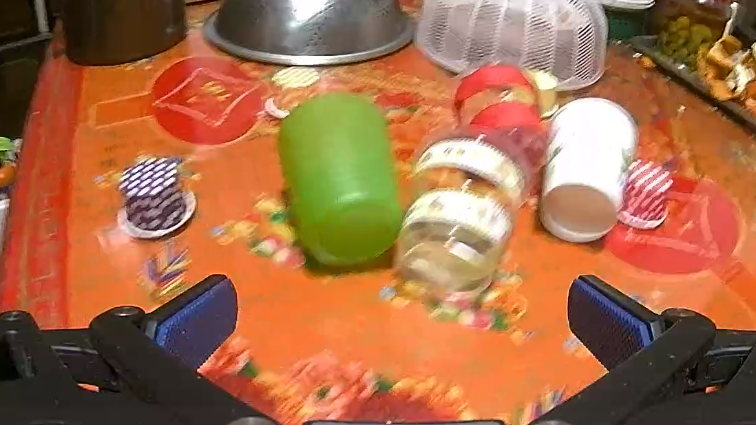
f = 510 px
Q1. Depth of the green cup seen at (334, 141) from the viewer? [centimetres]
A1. 28.2 cm

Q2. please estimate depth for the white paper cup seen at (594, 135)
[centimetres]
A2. 32.3 cm

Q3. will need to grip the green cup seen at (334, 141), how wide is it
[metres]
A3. 0.059 m

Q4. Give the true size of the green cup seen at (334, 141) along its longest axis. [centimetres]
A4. 10.0 cm

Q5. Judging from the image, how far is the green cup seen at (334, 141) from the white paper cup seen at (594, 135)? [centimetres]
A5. 17.0 cm

